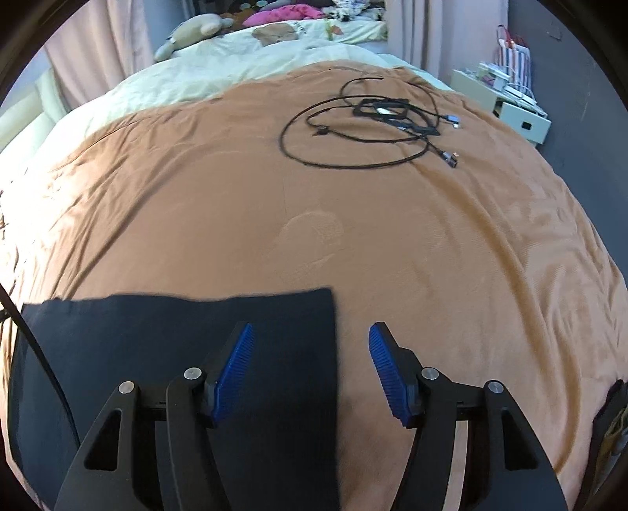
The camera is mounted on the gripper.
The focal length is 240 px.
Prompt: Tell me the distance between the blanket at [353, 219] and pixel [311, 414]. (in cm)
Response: ~15.9 centimetres

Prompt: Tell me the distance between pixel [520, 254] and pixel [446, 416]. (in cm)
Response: ~21.6 centimetres

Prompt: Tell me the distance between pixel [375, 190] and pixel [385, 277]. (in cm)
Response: ~9.5 centimetres

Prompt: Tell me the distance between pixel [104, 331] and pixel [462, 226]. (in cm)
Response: ~35.3 centimetres

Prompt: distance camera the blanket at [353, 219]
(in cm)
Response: ~21.6 centimetres

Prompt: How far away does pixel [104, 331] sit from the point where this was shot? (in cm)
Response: ~16.8 centimetres

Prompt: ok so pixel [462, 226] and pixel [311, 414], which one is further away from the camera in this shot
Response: Pixel [462, 226]

